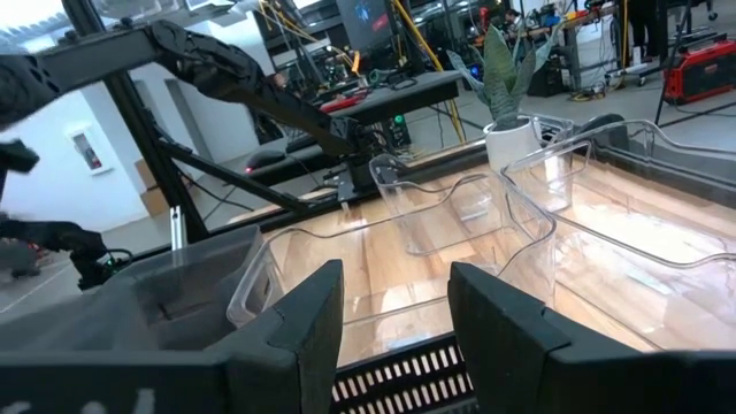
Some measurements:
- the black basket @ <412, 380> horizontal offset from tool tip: right by 2.2 cm
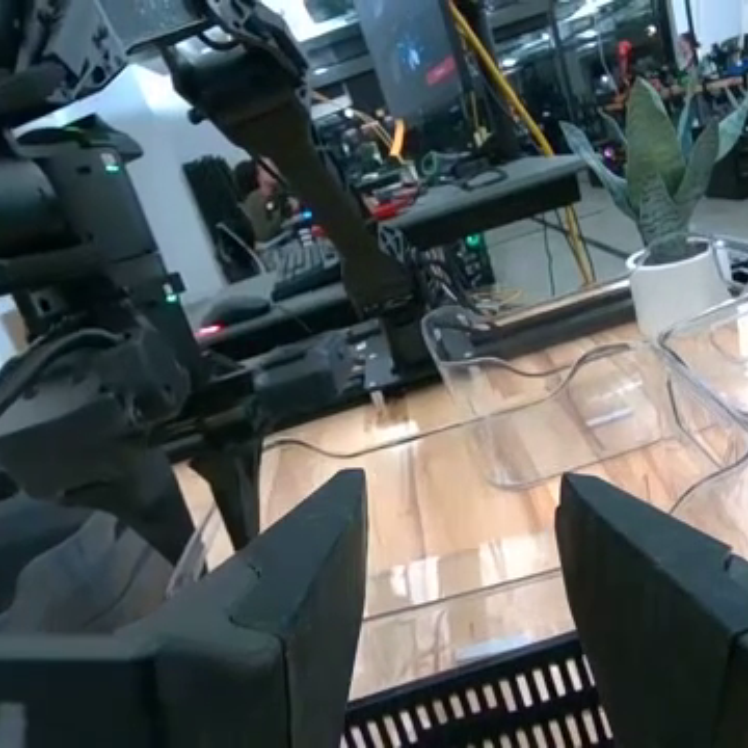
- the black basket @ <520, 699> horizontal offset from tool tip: right by 3.4 cm
